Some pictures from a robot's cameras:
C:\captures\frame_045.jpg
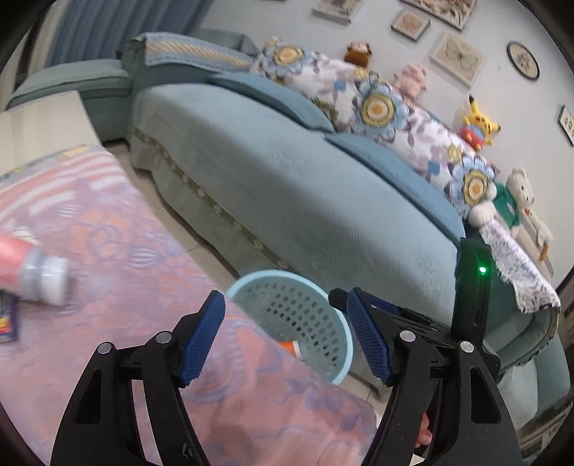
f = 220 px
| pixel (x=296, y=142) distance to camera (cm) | 60.6 |
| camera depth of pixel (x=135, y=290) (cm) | 15.6 |
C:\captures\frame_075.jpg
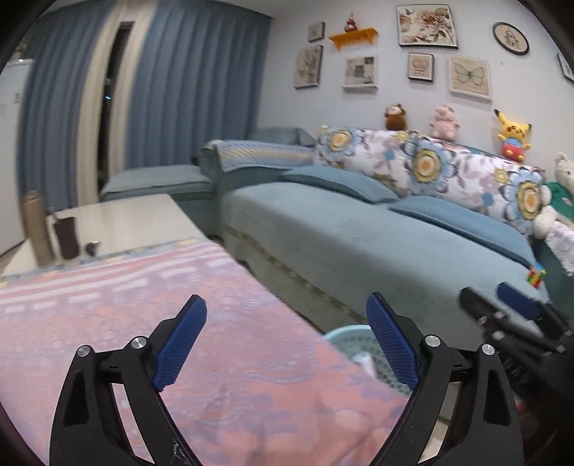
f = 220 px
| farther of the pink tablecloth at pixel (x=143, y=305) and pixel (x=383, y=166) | pixel (x=383, y=166) |
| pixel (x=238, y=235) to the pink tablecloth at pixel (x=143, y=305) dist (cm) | 83.3 |
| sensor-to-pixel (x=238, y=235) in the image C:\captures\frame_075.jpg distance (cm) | 110.6 |
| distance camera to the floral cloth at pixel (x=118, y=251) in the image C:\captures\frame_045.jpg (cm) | 17.0 |
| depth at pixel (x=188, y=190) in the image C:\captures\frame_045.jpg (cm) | 65.6 |
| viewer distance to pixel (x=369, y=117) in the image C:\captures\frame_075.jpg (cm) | 133.7 |
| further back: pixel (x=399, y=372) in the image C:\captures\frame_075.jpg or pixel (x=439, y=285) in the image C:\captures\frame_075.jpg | pixel (x=439, y=285) in the image C:\captures\frame_075.jpg |
